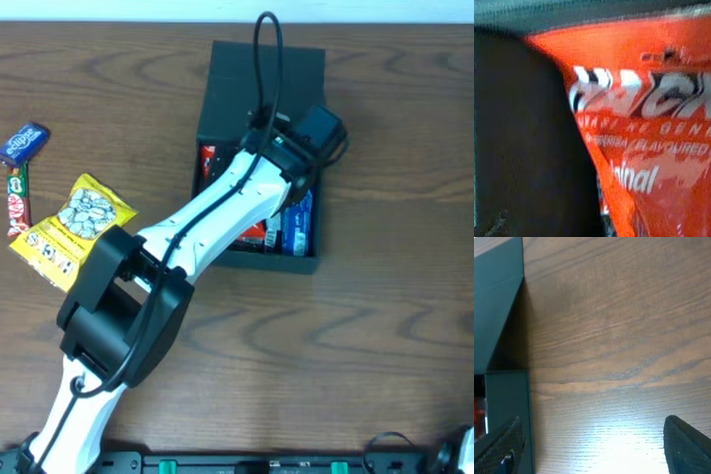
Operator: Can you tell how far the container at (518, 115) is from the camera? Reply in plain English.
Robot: The depth is 14.4 cm.
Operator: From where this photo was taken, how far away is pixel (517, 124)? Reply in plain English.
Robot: It's 14.3 cm away.
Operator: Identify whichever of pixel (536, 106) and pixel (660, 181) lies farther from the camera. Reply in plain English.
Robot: It would be pixel (536, 106).
